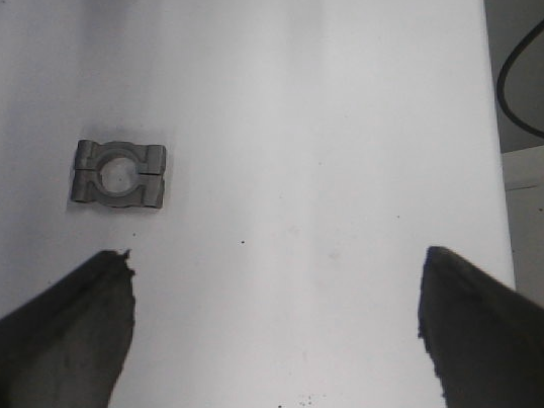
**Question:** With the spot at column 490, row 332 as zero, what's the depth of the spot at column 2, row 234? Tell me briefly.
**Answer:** 0.213m behind.

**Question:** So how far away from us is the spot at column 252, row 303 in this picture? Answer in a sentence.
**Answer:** It's roughly 0.298m from the lens.

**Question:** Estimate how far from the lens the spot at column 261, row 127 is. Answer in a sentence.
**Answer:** I'd say 0.321m.

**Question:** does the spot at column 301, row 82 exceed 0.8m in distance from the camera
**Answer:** no

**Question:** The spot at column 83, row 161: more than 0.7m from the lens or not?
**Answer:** no

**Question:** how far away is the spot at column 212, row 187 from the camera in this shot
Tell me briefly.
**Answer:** Somewhere near 0.311m.

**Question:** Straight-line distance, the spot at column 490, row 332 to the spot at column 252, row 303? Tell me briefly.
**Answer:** Somewhere around 0.221m.

